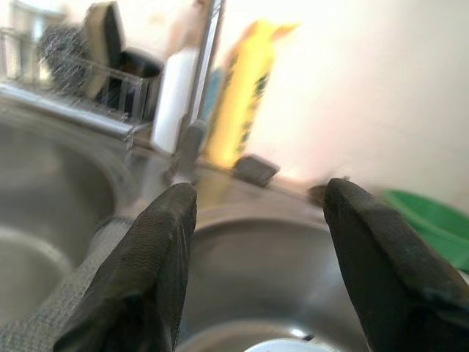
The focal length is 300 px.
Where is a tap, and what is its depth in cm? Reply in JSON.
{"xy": [181, 170], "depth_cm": 31.3}
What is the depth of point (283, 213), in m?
0.37
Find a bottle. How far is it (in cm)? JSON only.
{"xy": [251, 58], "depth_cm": 36.4}
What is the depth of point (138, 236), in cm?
6.6
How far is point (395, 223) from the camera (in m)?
0.07
